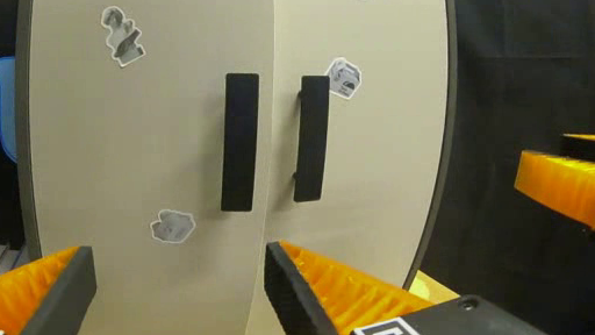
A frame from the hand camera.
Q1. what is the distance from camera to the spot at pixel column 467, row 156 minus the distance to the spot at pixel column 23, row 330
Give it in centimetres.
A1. Around 106.9 cm

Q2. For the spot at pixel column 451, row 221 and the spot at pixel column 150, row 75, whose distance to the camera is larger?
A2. The spot at pixel column 451, row 221

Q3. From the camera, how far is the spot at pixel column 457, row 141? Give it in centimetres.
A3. Around 111.9 cm

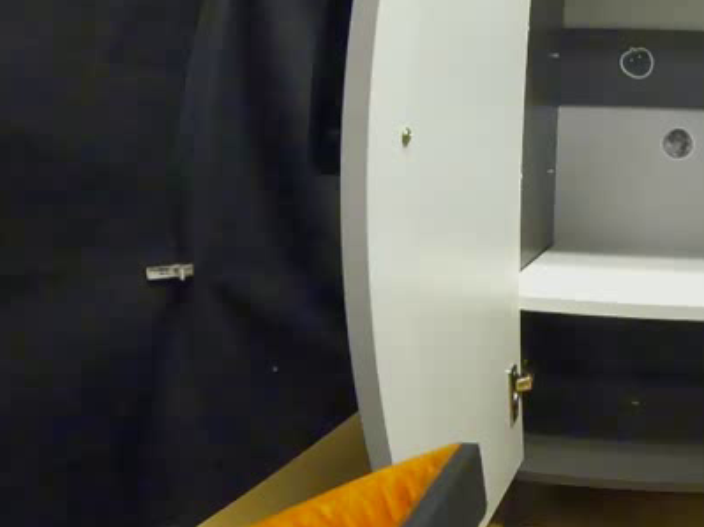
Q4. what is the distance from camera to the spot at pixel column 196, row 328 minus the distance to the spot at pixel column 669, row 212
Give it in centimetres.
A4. Around 40.9 cm

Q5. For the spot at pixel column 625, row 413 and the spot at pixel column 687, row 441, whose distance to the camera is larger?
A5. The spot at pixel column 625, row 413

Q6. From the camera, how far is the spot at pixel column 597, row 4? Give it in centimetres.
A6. Around 61.3 cm

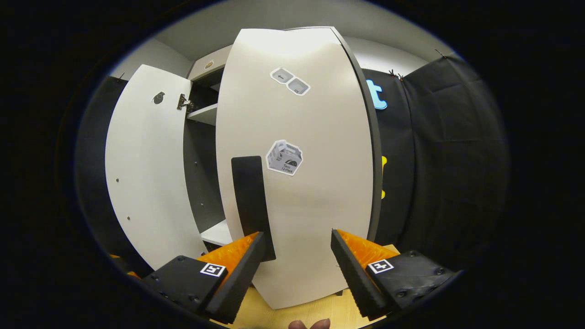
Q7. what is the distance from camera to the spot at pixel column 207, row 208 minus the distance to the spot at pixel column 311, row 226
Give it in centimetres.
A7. Around 18.2 cm

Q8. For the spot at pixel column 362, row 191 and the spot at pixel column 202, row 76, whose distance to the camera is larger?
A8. The spot at pixel column 202, row 76

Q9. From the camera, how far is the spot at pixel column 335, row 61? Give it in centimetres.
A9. Around 22.8 cm

